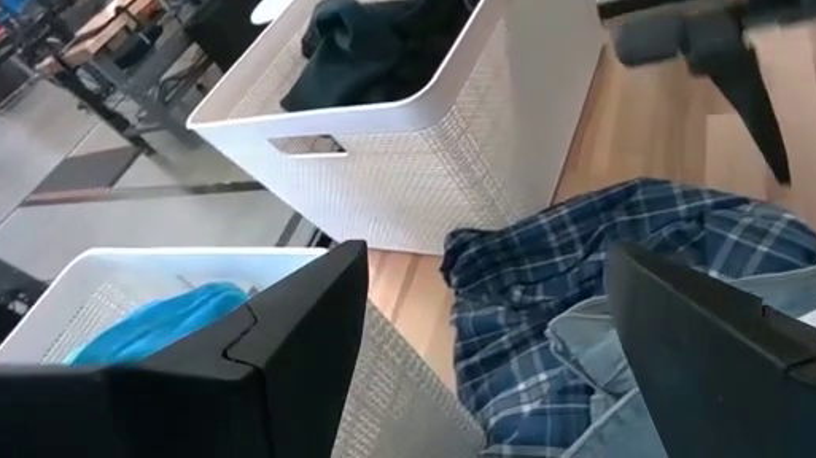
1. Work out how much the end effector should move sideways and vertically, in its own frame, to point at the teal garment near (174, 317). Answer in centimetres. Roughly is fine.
18 centimetres left and 13 centimetres down
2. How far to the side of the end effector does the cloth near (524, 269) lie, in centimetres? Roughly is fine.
5 centimetres right
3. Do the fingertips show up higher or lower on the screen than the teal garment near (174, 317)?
higher
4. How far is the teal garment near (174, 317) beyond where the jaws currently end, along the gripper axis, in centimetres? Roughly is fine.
17 centimetres
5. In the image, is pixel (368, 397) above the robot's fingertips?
no
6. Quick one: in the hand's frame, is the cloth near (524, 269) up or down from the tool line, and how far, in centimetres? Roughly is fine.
17 centimetres down
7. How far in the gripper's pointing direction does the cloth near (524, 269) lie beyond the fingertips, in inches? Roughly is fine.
11 inches
